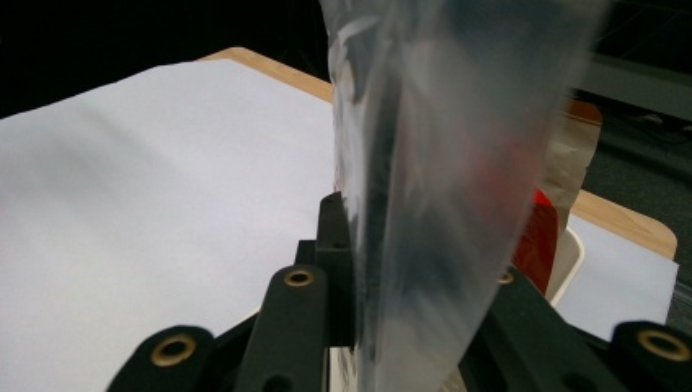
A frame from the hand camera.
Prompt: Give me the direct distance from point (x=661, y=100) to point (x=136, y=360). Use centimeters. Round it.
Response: Taking depth into account, point (x=661, y=100) and point (x=136, y=360) are 181cm apart.

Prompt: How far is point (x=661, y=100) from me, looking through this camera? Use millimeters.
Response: The distance from the camera to point (x=661, y=100) is 1332mm.

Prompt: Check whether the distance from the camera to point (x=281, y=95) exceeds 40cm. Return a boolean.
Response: True

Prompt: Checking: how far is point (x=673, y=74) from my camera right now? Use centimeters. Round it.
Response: The camera sees point (x=673, y=74) at a depth of 132cm.

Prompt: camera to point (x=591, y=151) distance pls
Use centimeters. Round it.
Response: Point (x=591, y=151) is at a depth of 20cm.

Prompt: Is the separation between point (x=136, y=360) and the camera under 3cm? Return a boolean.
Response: False

